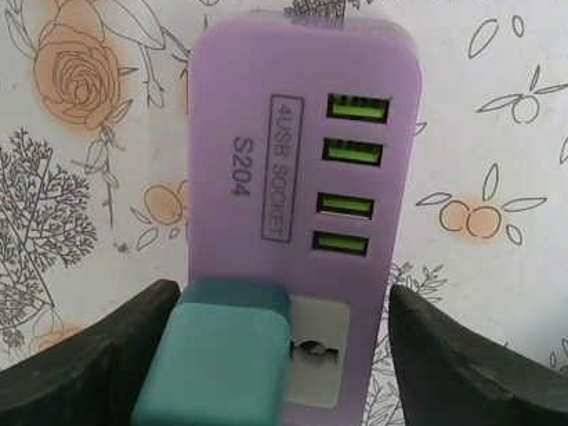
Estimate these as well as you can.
Input: Tell me the distance from the camera to the purple socket strip @ <297, 143>.
Output: Around 0.117 meters.
Input: Tell me the distance from the camera to the spot at <293, 230>.
Output: Around 0.125 meters.
Input: Tell me the distance from the camera to the spot at <391, 50>.
Output: Around 0.107 meters.
Input: Tell me the distance from the camera to the spot at <376, 358>.
Output: Around 0.172 meters.
